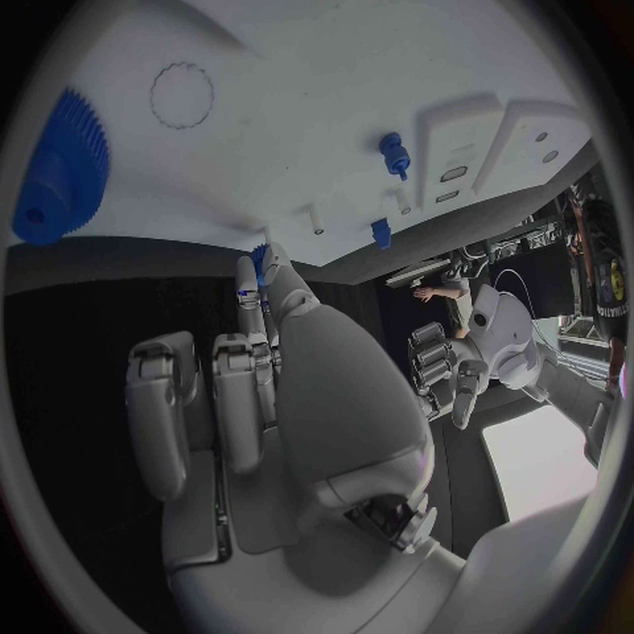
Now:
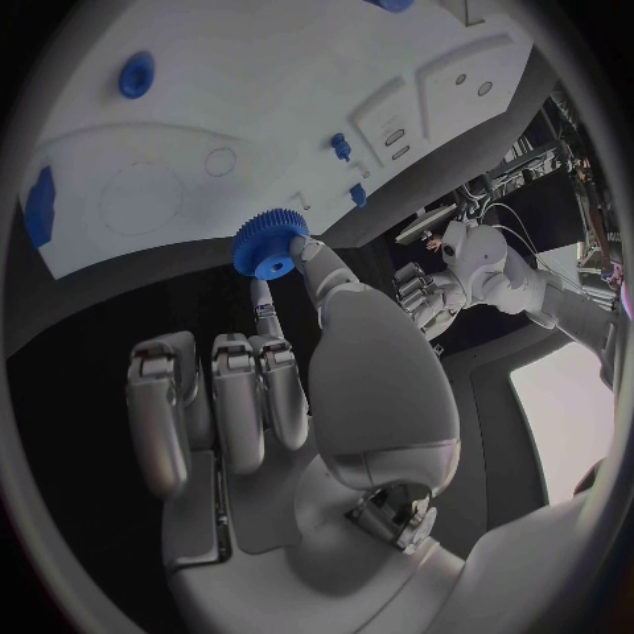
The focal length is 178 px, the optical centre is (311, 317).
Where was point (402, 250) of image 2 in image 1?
[388, 292]
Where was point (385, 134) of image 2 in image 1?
[448, 163]
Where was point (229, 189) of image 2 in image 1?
[202, 162]
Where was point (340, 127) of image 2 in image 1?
[401, 124]
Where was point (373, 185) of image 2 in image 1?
[398, 225]
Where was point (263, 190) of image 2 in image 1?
[261, 184]
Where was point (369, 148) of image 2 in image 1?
[419, 174]
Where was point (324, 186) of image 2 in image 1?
[346, 209]
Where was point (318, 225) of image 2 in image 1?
[322, 256]
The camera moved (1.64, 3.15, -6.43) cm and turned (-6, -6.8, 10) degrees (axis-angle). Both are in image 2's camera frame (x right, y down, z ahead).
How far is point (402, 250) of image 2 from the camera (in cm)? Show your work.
In image 1: (388, 292)
Lens distortion: too large to triangulate
Depth ≈ 270.0 cm
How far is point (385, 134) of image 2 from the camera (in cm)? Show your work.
In image 1: (448, 163)
Lens distortion: too large to triangulate
Depth ≈ 12.7 cm
